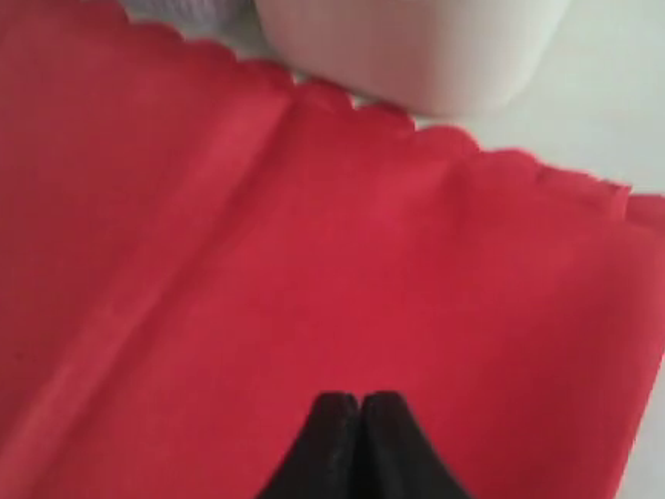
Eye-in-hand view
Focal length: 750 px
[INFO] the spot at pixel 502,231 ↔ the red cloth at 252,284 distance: 12 cm.
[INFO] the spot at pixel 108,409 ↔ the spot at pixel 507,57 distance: 24 cm.
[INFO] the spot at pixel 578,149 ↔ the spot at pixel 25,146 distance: 29 cm.
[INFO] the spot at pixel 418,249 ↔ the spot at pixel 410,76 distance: 9 cm.
